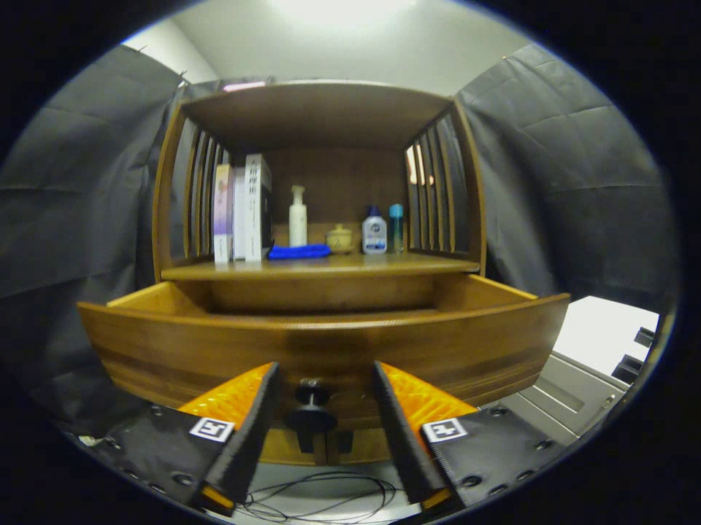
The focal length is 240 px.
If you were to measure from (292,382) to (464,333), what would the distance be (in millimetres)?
143

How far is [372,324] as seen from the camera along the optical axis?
0.161 meters

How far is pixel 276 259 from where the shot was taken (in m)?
0.489

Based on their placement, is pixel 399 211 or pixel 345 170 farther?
pixel 345 170

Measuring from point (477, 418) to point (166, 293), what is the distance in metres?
0.408

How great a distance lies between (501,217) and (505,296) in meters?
0.957

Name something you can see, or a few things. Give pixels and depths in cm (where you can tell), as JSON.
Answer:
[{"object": "tall white pump bottle", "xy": [296, 216], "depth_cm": 55.7}, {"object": "wide wooden drawer", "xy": [327, 350], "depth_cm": 15.9}, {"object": "flat blue cloth", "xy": [299, 252], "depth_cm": 50.7}, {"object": "small dark round knob", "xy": [311, 398]}, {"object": "small round tan jar", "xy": [339, 238], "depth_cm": 58.4}, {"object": "slim teal bottle", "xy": [396, 226], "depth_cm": 60.4}]

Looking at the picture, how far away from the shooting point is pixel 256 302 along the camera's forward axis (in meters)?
0.452

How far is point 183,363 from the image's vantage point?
151mm

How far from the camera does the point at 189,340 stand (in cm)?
14.9

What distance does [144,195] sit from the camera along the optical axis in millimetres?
689

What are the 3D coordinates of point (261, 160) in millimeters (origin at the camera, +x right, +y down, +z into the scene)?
(-192, -265, 460)

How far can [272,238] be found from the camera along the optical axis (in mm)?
625

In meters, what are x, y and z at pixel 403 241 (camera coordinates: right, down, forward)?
(0.154, -0.070, 0.681)

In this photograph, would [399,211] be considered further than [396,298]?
Yes

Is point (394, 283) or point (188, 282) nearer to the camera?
point (188, 282)

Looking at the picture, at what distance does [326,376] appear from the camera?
0.532 feet

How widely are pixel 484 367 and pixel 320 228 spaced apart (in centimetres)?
57.9
